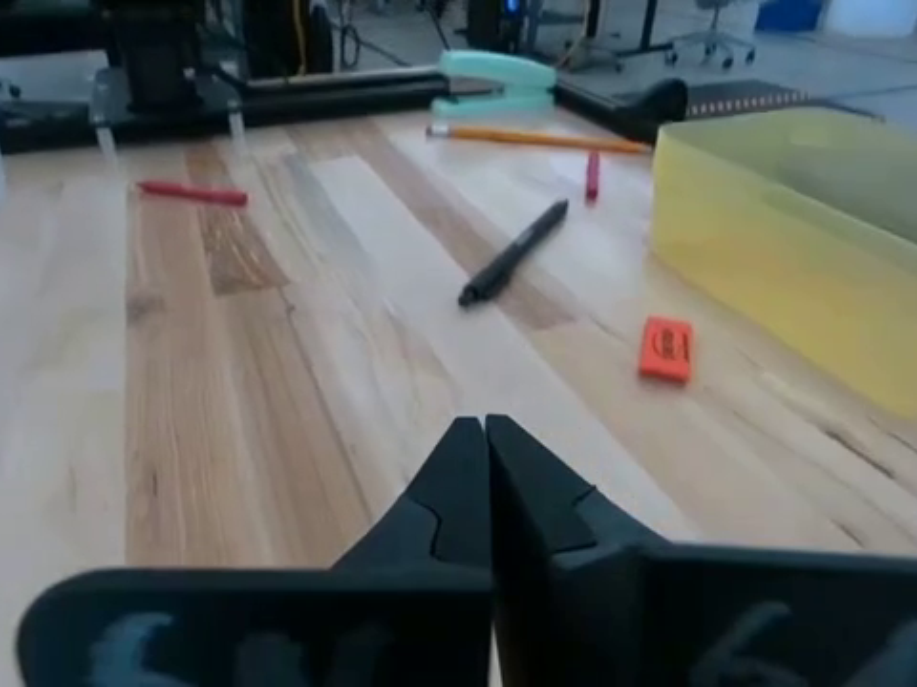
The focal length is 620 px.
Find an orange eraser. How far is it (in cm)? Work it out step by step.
Location: (667, 344)
Edges: (643, 345), (690, 353)
Size in pixels = √((690 − 643)² + (353 − 345)²) = 48 px
Actual size ≈ 2.0 cm
Distance from the camera = focal length × actual size ÷ size in pixels = 620 × 2.0 ÷ 48 = 25.8 cm
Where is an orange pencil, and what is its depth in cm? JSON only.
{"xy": [442, 130], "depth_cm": 53.8}
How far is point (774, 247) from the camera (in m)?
0.276
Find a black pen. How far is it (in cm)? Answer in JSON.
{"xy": [488, 283], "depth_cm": 32.1}
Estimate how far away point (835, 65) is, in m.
4.014
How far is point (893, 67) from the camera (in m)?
3.941
